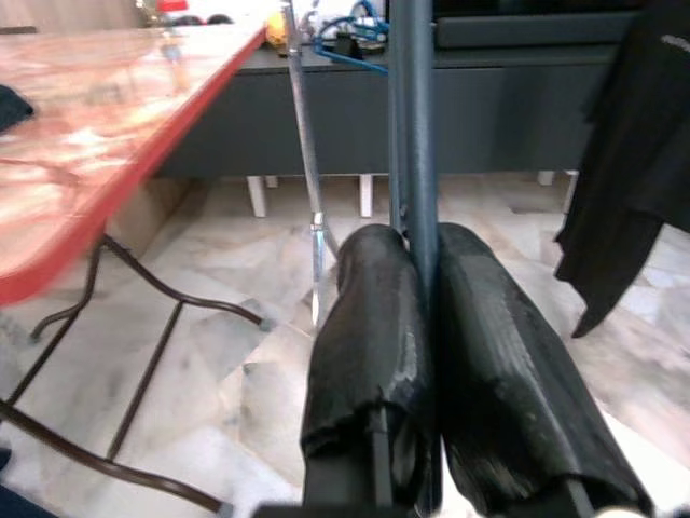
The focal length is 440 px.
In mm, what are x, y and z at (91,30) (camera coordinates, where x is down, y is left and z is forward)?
(-644, 745, 1285)

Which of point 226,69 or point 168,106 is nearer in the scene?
point 168,106

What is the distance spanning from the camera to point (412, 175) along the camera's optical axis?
8.0cm

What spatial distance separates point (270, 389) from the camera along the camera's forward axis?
1008mm

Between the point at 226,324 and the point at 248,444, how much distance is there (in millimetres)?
360

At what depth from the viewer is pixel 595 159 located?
0.93 metres

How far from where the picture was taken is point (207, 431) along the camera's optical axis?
36.44 inches

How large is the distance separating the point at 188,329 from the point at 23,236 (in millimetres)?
959

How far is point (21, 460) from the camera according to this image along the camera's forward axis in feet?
2.91

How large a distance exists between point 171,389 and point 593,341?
1027 millimetres

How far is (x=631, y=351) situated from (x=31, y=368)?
56.94 inches

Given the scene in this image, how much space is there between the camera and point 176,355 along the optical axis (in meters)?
1.09

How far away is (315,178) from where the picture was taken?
0.88 metres

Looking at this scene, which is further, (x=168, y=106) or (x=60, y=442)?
(x=60, y=442)

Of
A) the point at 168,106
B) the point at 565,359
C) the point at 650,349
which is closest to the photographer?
the point at 565,359

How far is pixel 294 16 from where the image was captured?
77.2 cm

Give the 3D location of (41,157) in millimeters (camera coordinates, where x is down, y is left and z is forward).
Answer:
(-75, 242, 349)

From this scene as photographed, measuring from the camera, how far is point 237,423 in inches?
36.96

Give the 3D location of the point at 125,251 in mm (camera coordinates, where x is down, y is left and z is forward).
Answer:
(1, 498, 993)

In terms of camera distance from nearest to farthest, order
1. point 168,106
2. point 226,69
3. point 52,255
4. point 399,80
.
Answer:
point 399,80 → point 52,255 → point 168,106 → point 226,69

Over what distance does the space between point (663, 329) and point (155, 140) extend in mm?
1265

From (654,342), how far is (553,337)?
50.34 inches

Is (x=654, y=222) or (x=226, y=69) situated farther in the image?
(x=654, y=222)
